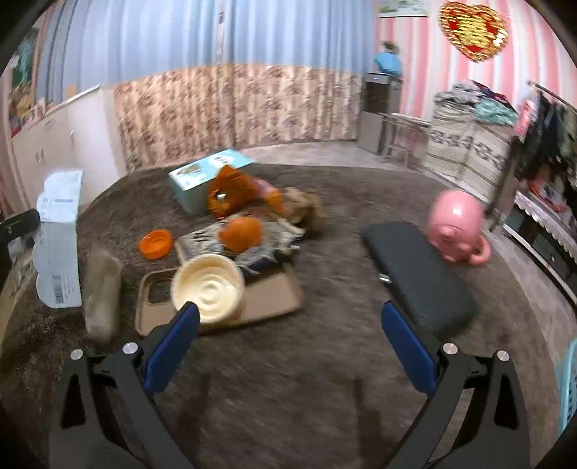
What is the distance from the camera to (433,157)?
1.592 m

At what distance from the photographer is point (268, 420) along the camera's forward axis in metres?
0.104

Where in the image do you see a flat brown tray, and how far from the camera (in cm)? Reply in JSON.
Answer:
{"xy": [274, 294], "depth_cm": 18.6}

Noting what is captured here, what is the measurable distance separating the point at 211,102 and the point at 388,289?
222.7 cm

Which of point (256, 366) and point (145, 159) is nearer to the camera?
point (256, 366)

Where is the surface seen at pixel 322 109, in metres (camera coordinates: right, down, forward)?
(0.397, -1.511, 2.300)

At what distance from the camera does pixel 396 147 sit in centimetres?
218.3

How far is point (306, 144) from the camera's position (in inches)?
97.05

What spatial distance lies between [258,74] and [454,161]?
2008 millimetres

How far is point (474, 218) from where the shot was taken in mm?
193

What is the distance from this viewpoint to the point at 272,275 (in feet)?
0.670

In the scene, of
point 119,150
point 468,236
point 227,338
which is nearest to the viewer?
point 227,338

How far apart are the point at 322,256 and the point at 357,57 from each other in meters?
2.931

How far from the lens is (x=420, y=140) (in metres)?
1.945

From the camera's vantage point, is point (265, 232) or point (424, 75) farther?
point (424, 75)

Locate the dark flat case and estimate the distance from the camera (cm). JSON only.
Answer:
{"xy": [418, 278], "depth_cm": 18.4}

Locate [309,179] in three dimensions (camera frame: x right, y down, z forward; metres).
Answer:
(0.032, -0.091, 0.345)

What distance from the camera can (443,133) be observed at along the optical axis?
1.414 m

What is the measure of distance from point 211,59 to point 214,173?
2.078 metres
